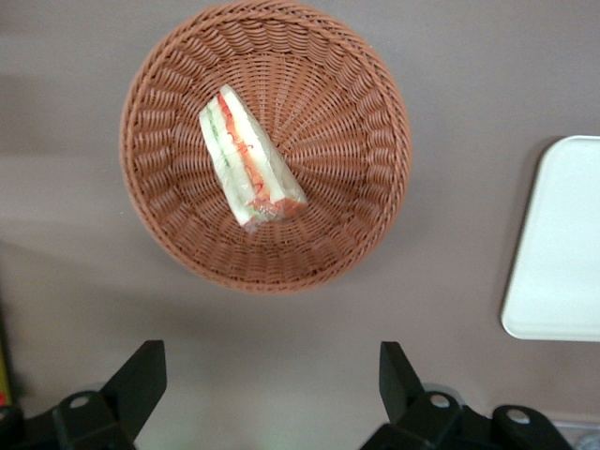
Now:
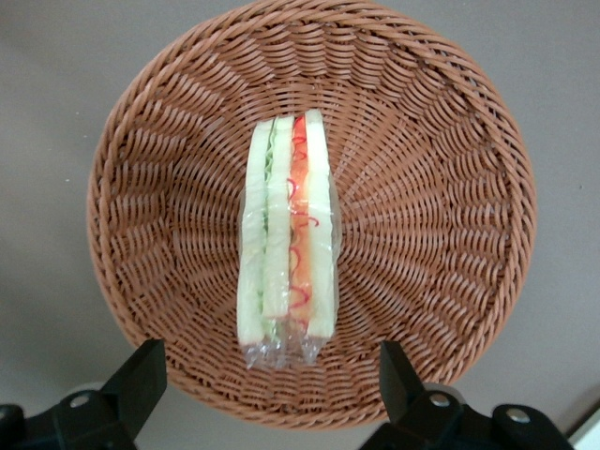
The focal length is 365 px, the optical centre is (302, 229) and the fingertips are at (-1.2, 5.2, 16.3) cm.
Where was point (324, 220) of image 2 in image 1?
[255, 143]
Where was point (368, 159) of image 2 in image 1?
[296, 98]
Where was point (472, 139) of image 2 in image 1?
[355, 69]
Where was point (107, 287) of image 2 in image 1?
[175, 254]
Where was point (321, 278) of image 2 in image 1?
[264, 170]
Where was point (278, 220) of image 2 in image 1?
[232, 157]
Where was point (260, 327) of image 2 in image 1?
[246, 213]
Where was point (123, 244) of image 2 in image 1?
[170, 226]
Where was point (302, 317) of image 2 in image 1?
[264, 196]
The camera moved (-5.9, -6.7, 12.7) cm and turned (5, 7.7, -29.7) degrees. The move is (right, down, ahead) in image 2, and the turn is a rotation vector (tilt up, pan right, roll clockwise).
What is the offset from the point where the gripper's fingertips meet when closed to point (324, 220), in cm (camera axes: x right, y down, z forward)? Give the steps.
Same point in image 1: (255, 143)
Lens distortion: small
Without the rotation = (255, 143) rotated by (-5, -7.7, 29.7) degrees = (249, 149)
Disparity in x = 249 - 324 = -75 px
Pixels from centre = 249 - 302 = -53 px
Depth = (focal length * move right - pixels from centre * move ahead) / disparity = (365 * (-5.9) - (-53) * 12.7) / (-75) = (-2153.5 - (-673.1)) / (-75) = -1480.4 / (-75) = 19.7 cm
Right of the camera = (x - centre x) * depth / focal length = (324 - 302) * 19.7 / 365 = 1.2 cm
Down from the camera = (y - centre y) * depth / focal length = (220 - 229) * 19.7 / 365 = -0.5 cm
Offset = (right, down, depth) - fingertips = (1.2, -0.5, 19.7) - (-1.2, 5.2, 16.3) = (2.4, -5.7, 3.4) cm
If I closed now, would that point be between the fingertips? no
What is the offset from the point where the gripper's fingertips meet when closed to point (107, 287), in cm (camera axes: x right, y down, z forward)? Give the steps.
Same point in image 1: (175, 254)
Lens distortion: small
Without the rotation = (175, 254) rotated by (-5, -7.7, 29.7) degrees = (115, 204)
Disparity in y = 204 - 287 = -83 px
Pixels from centre = 204 - 229 = -25 px
Depth = (focal length * move down - pixels from centre * move ahead) / disparity = (365 * (-6.7) - (-25) * 12.7) / (-83) = (-2445.5 - (-317.5)) / (-83) = -2128 / (-83) = 25.6 cm
Right of the camera ~ -13.8 cm
Down from the camera ~ 4.1 cm
Offset = (right, down, depth) - fingertips = (-13.8, 4.1, 25.6) - (-1.2, 5.2, 16.3) = (-12.6, -1.1, 9.3) cm
If I closed now, would that point be between the fingertips? no
